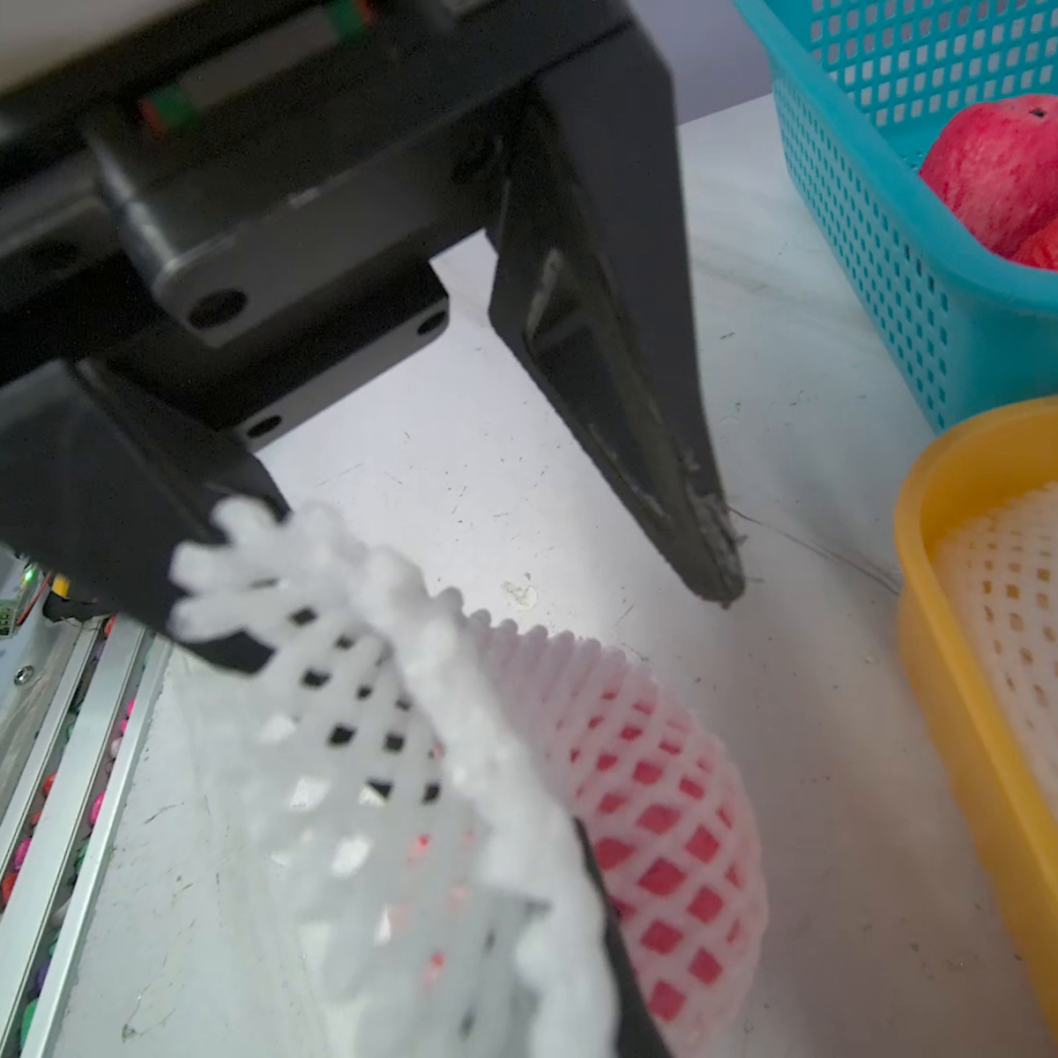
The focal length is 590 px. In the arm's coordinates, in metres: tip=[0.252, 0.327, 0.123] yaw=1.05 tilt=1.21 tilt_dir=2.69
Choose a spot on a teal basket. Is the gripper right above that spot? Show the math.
Teal basket: pixel (997, 332)
Going straight down, the gripper lands at: (606, 963)
Offset right in the picture ≈ 0.135 m
Offset up in the picture ≈ 0.130 m
Picture right, in the arm's axes = (cos(yaw), sin(yaw)) = (cos(1.05), sin(1.05)) = (0.498, 0.867)
Picture up, in the arm's axes = (-sin(yaw), cos(yaw)) = (-0.867, 0.498)
Move = offset right * picture right + offset up * picture up = 0.135 * (0.498, 0.867) + 0.130 * (-0.867, 0.498) = (-0.045, 0.182) m
New position = tip + move = (0.252, 0.327) + (-0.045, 0.182) = (0.207, 0.509) m
Length of the move = sqrt((-0.045)^2 + 0.182^2) = 0.187 m
Lined up (within 0.02 m)? 0.187 >= 0.02, so no
